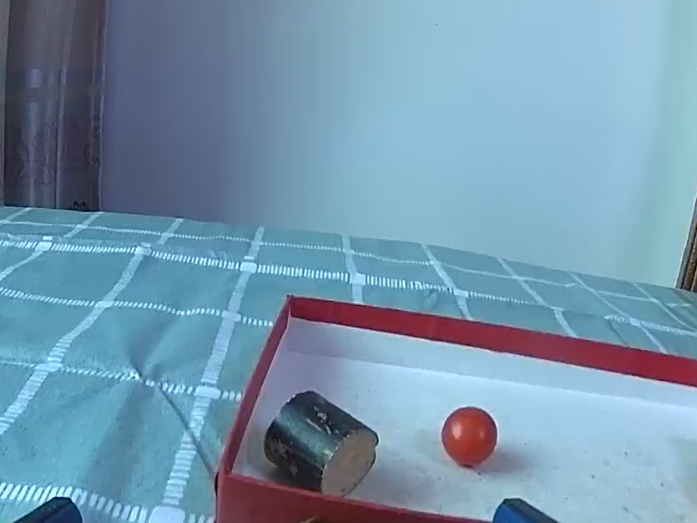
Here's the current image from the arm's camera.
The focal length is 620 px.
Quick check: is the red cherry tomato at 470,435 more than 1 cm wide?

yes

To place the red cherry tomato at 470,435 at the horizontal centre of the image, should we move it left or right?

left

